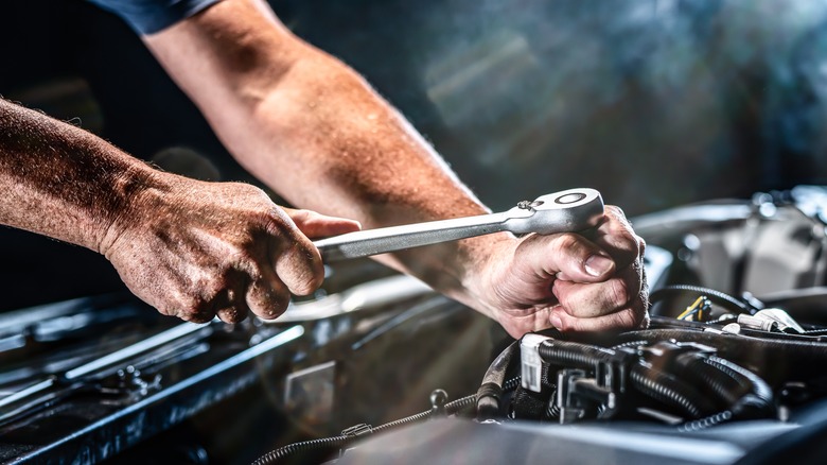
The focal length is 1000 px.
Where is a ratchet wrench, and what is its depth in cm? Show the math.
Location: (471, 226)
Opposite edges: (320, 250), (602, 205)
Size in the image = √((602 − 320)² + (250 − 205)²) = 286 px
Real size ≈ 17.3 cm
Depth = focal length × real size ÷ size in the image = 1000 × 17.3 ÷ 286 = 60.5 cm
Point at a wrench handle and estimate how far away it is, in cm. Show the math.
Location: (407, 236)
Opposite edges: (318, 248), (509, 217)
Size in the image = √((509 − 318)² + (248 − 217)²) = 193 px
Real size ≈ 11.7 cm
Depth = focal length × real size ÷ size in the image = 1000 × 11.7 ÷ 193 = 60.6 cm
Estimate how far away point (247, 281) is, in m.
0.592
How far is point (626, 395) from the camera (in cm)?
52.1
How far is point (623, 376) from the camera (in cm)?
52.0
